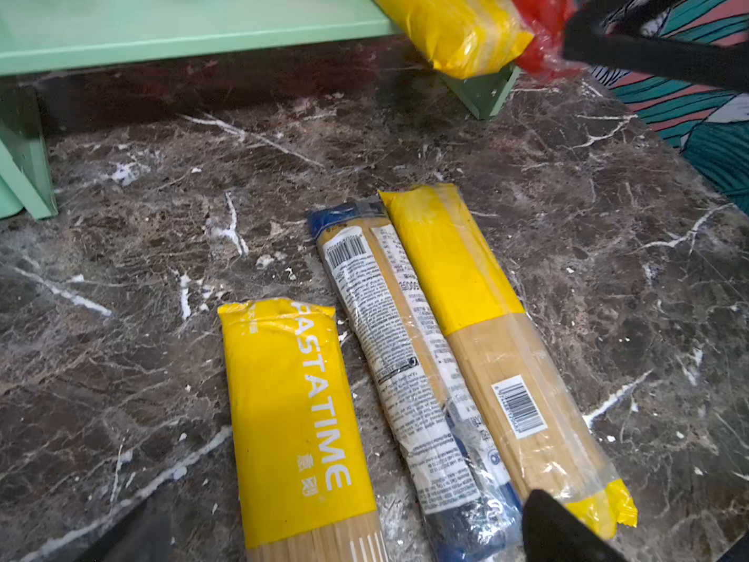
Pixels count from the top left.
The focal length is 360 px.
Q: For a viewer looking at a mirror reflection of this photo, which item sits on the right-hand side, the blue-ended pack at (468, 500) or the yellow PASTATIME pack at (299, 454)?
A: The yellow PASTATIME pack.
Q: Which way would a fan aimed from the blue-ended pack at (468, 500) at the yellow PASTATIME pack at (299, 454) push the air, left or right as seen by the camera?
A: Left.
